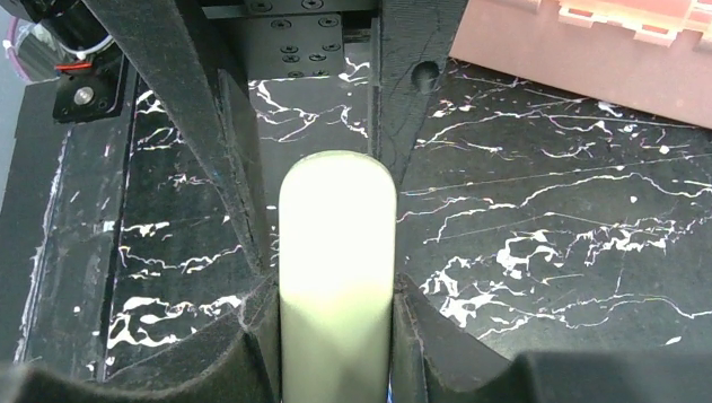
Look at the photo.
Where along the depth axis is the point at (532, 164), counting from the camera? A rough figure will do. 0.38 m
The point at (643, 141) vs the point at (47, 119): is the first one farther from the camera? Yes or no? no
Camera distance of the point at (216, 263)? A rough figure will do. 0.39 m
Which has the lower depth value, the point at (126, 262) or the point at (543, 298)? the point at (543, 298)
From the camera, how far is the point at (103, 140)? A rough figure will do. 0.47 m
